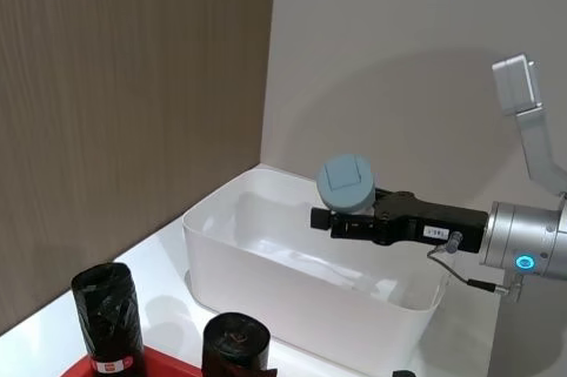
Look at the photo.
Is the breadth of the pale blue-grey lid at pixel x=345, y=180 smaller than 0.07 m?

yes

